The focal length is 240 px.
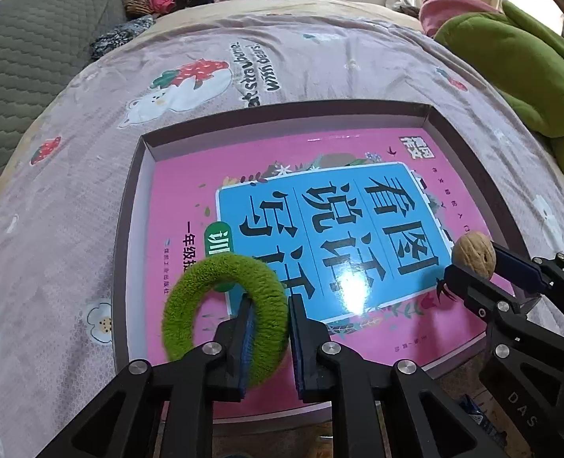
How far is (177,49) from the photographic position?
359 mm

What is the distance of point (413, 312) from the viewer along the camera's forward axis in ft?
0.450

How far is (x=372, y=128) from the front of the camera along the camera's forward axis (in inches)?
8.63

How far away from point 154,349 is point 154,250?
71mm

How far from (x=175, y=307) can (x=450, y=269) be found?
0.525 feet

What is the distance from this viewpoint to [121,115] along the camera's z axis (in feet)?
0.810

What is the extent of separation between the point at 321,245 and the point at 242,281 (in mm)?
67

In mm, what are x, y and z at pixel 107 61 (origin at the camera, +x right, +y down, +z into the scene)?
(-462, -460, 411)

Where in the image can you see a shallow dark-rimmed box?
(278,110)

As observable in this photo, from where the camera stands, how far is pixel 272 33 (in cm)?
36.6

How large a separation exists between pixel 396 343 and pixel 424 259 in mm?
64

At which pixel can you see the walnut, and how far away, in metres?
(473,255), 0.112 metres

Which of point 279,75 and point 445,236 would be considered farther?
point 279,75

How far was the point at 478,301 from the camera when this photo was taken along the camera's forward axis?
9.1cm

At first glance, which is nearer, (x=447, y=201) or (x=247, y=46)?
(x=447, y=201)

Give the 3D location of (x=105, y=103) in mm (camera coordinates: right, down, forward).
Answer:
(-275, -202, 272)

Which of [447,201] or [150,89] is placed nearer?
[447,201]

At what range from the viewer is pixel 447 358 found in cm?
11.7

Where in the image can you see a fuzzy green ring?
(183,315)

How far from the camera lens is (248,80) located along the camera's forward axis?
26.9cm
